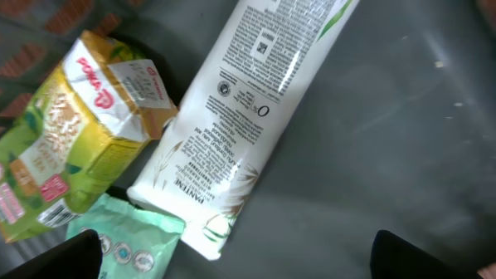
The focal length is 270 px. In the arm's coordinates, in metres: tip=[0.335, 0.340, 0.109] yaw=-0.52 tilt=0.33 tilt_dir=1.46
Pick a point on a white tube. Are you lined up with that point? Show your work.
White tube: pixel (198, 178)
Spot straight below the gripper: (244, 194)
Error right in the picture ≈ -0.026 m
Error up in the picture ≈ 0.008 m
Picture right, in the arm's axes = (cos(yaw), sin(yaw)) = (cos(-0.52), sin(-0.52)) = (0.868, -0.497)
Picture up, in the arm's axes = (-sin(yaw), cos(yaw)) = (0.497, 0.868)
Move = error right * picture right + error up * picture up = -0.026 * (0.868, -0.497) + 0.008 * (0.497, 0.868) = (-0.019, 0.020) m
Goal = tip + move = (0.335, 0.340) + (-0.019, 0.020) = (0.316, 0.360) m
Distance to move = sqrt((-0.019)^2 + 0.020^2) = 0.028 m
Lined up (within 0.02 m)? 0.028 >= 0.02, so no
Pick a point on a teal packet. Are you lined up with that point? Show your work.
Teal packet: pixel (139, 232)
Spot straight below the gripper: (244, 194)
Error right in the picture ≈ -0.069 m
Error up in the picture ≈ -0.034 m
Picture right, in the arm's axes = (cos(yaw), sin(yaw)) = (cos(-0.52), sin(-0.52)) = (0.868, -0.497)
Picture up, in the arm's axes = (-sin(yaw), cos(yaw)) = (0.497, 0.868)
Move = error right * picture right + error up * picture up = -0.069 * (0.868, -0.497) + (-0.034) * (0.497, 0.868) = (-0.077, 0.005) m
Goal = tip + move = (0.335, 0.340) + (-0.077, 0.005) = (0.258, 0.345) m
Distance to move = sqrt((-0.077)^2 + 0.005^2) = 0.077 m
Lined up (within 0.02 m)? 0.077 >= 0.02, so no
